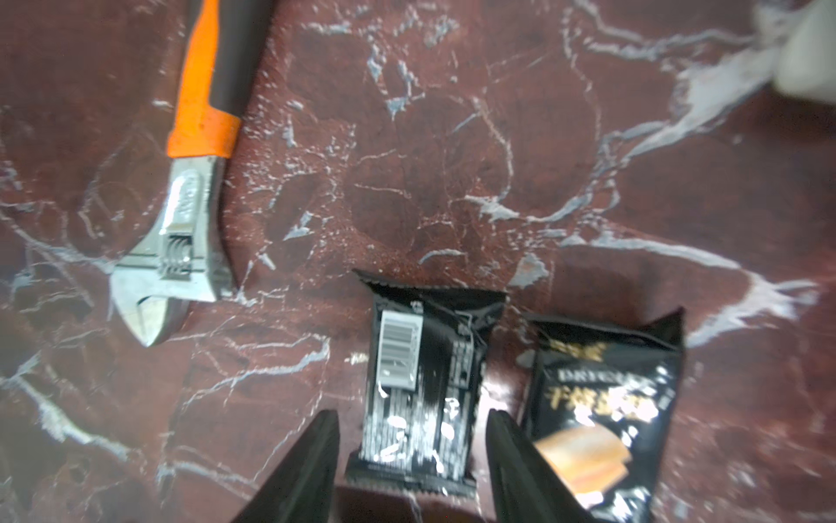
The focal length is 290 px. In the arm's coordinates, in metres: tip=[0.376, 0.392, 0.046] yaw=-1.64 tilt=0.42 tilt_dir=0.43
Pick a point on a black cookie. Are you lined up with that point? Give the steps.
Black cookie: at (420, 385)
Going straight down, the gripper lands at: (420, 399)
Gap right in the picture ~ 0.000 m
Gap up in the picture ~ 0.006 m
Picture right, in the arm's axes = (cos(yaw), sin(yaw)) = (cos(-1.64), sin(-1.64)) = (-0.069, -0.998)
Picture up, in the arm's axes = (-sin(yaw), cos(yaw)) = (0.998, -0.069)
Move = gap right * picture right + gap up * picture up = 0.000 * (-0.069, -0.998) + 0.006 * (0.998, -0.069) = (0.006, 0.000) m
Target = tip + move = (0.376, 0.392) + (0.006, 0.000) = (0.382, 0.392) m
Distance to move = sqrt(0.006**2 + 0.000**2) = 0.006 m
Lined up (within 0.02 m)? 0.006 < 0.02, so yes
